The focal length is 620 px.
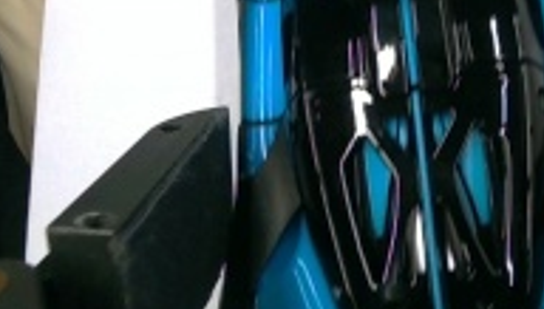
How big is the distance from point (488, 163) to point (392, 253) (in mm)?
17

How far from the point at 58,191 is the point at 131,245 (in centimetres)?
7.9

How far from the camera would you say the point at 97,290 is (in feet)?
0.221

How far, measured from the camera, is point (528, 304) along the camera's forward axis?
2.84 inches

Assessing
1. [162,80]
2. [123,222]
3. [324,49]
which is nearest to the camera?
[123,222]

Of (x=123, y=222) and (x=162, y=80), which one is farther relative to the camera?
(x=162, y=80)

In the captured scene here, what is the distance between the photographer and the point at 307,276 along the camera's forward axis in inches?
3.16

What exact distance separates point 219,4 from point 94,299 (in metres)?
0.096

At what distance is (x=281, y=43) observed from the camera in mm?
96

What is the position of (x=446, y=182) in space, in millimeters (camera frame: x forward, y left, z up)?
(77, -22, -4)

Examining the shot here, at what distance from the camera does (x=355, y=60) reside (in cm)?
8.4

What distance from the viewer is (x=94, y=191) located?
2.90 inches

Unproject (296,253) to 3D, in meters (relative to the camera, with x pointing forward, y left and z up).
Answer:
(0.082, -0.003, -0.013)

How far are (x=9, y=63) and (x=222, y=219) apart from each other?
0.752 feet

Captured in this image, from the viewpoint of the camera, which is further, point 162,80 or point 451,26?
point 162,80

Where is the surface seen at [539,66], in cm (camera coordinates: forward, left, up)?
(8.0, -3.7, 1.2)

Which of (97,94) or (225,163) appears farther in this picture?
(97,94)

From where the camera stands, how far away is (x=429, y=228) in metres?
0.076

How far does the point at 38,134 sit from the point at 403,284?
104 mm

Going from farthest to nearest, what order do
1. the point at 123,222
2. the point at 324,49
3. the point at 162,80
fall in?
the point at 162,80 > the point at 324,49 > the point at 123,222

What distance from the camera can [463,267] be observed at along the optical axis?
0.243 feet

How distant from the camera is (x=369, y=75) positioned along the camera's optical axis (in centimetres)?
8.3
